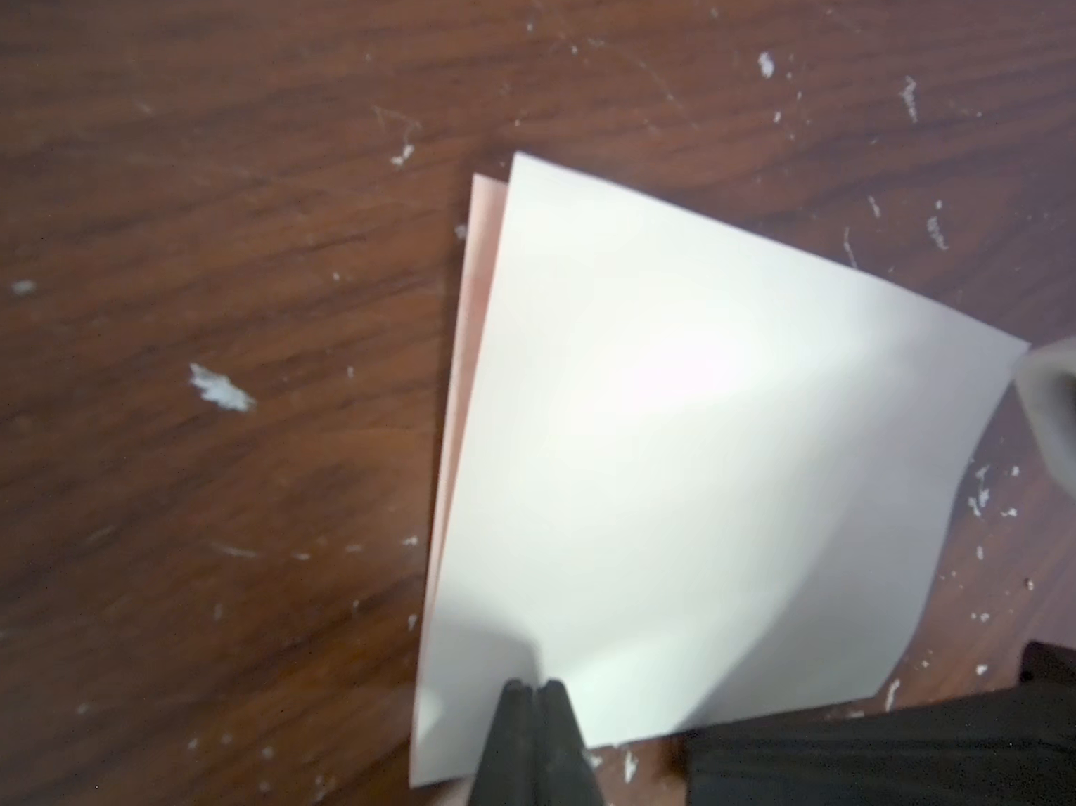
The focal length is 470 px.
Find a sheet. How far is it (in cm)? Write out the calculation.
Pixel: (730, 412)
Edges: (599, 744), (774, 243)
Size in pixels = sqrt((774 - 599)^2 + (744 - 243)^2) = 531 px
Physical size ≈ 11.0 cm
Distance from the camera = focal length * physical size / size in pixels = 470 * 11.0 / 531 = 9.7 cm
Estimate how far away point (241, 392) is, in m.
0.073
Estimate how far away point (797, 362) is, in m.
0.110
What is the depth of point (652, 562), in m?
0.099
